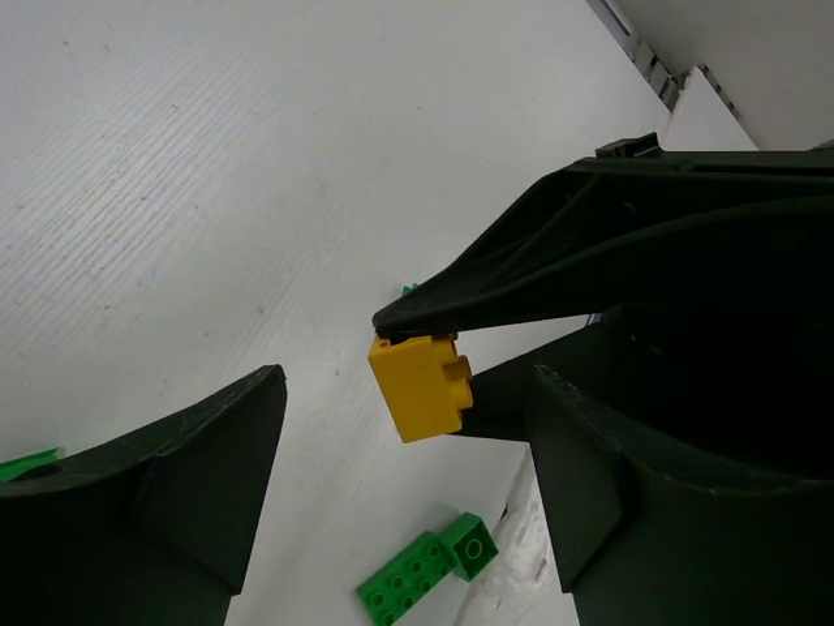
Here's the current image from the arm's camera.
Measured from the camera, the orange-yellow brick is 0.15 metres away.
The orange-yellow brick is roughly 0.03 metres across.
